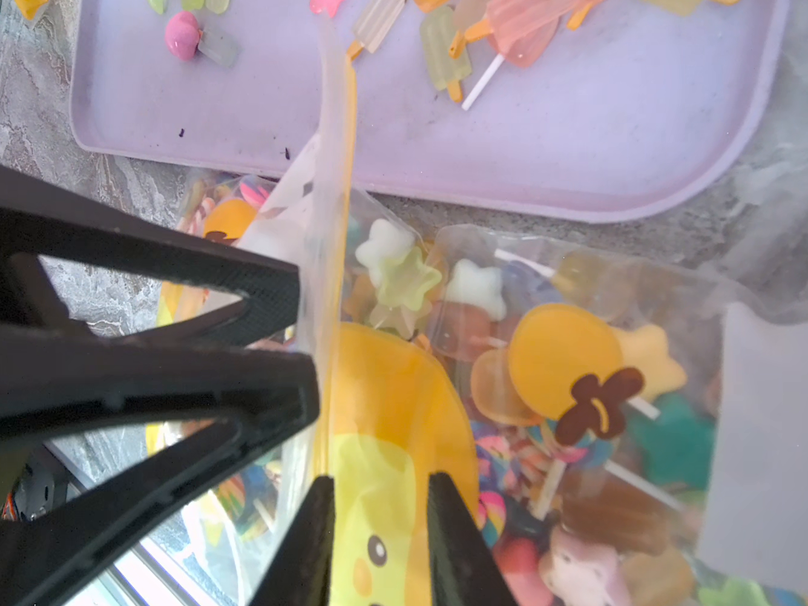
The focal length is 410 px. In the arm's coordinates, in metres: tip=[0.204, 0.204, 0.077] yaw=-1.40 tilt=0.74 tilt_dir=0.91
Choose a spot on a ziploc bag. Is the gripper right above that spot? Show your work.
Ziploc bag: pixel (379, 401)
Where the gripper would land: (418, 465)
Gap right in the picture ≈ -0.012 m
Gap up in the picture ≈ 0.015 m
Picture right, in the arm's axes = (cos(yaw), sin(yaw)) = (cos(-1.40), sin(-1.40)) = (0.170, -0.985)
Picture up, in the arm's axes = (-sin(yaw), cos(yaw)) = (0.985, 0.170)
Move = gap right * picture right + gap up * picture up = -0.012 * (0.170, -0.985) + 0.015 * (0.985, 0.170) = (0.013, 0.014) m
Target = tip + move = (0.204, 0.204) + (0.013, 0.014) = (0.217, 0.218) m
Distance to move = sqrt(0.013^2 + 0.014^2) = 0.019 m
Lined up (within 0.02 m)? 0.019 < 0.02, so yes
